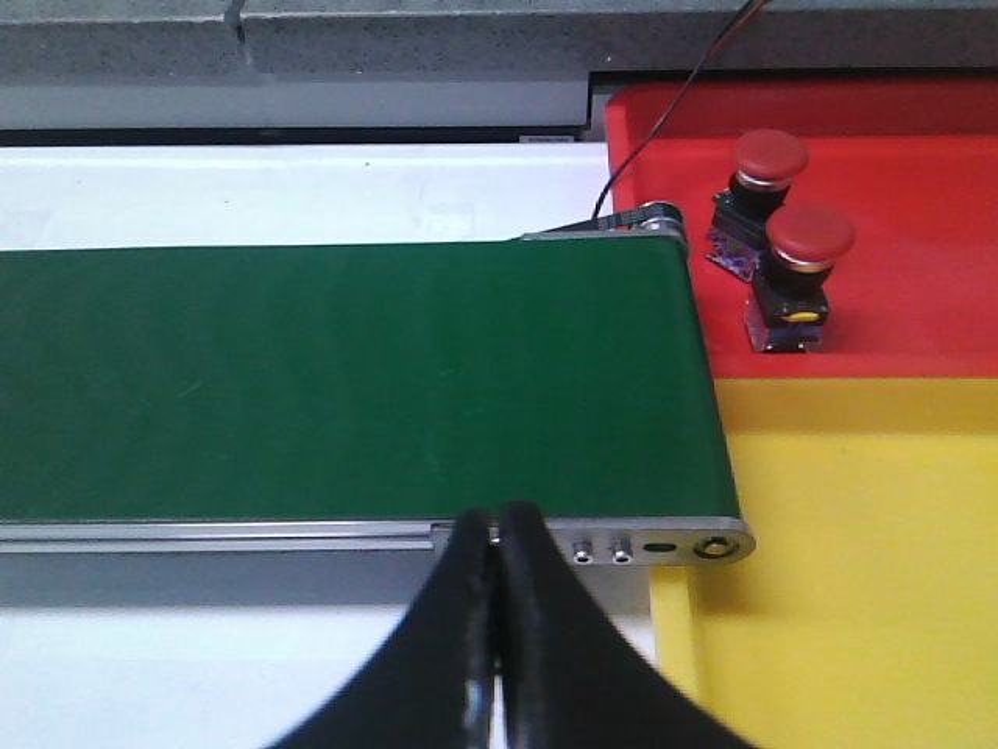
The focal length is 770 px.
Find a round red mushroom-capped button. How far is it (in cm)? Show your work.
Pixel: (767, 155)
Edges: (735, 156), (808, 156)
Size in pixels = 808 − 735 = 73 px
Actual size ≈ 3.6 cm
Depth = focal length × actual size / size in pixels = 770 × 3.6 / 73 = 38.0 cm
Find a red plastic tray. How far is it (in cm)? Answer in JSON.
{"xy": [902, 147], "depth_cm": 51.5}
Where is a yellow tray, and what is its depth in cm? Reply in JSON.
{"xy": [850, 635], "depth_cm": 30.6}
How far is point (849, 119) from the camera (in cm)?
51.7
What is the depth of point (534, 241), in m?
0.367
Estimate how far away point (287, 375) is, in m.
0.321
